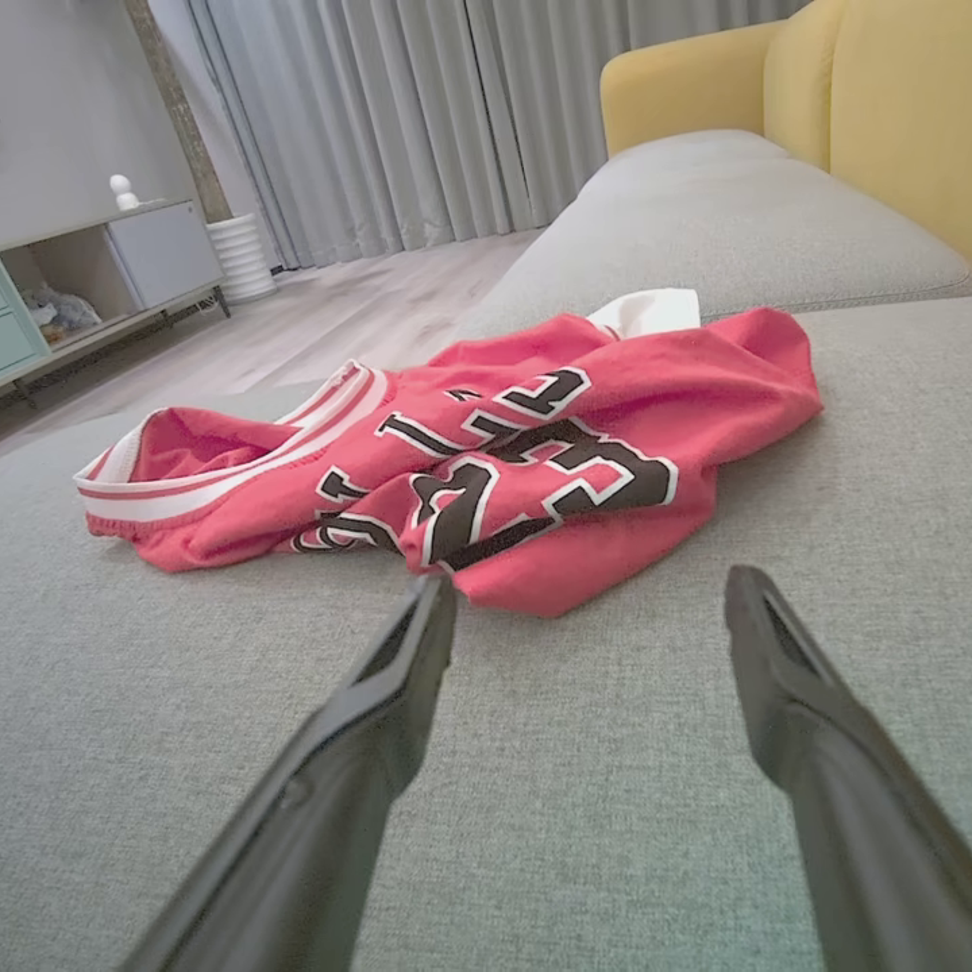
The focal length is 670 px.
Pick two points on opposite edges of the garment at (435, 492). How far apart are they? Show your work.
Real size ≈ 30.0 cm
Opposite edges: (144, 557), (821, 407)
Size in pixels = √((821 - 144)² + (557 - 407)²) = 693 px
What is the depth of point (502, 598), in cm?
21.0
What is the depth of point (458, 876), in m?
0.168
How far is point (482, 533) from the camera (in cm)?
21.6
